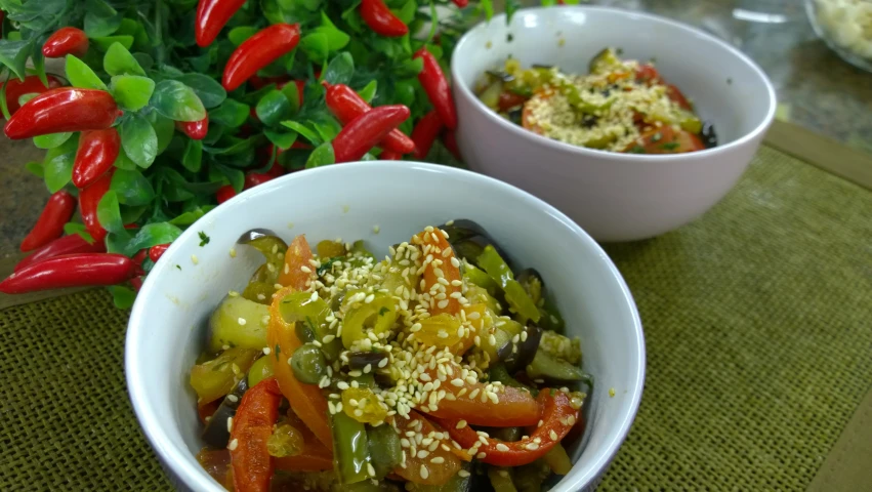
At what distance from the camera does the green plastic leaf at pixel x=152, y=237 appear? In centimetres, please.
27.9 cm

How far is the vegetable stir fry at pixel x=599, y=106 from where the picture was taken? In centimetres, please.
37.5 cm

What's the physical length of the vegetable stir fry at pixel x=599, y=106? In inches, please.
4.2 in

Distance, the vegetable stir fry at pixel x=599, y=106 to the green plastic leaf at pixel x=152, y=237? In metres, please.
0.202 m

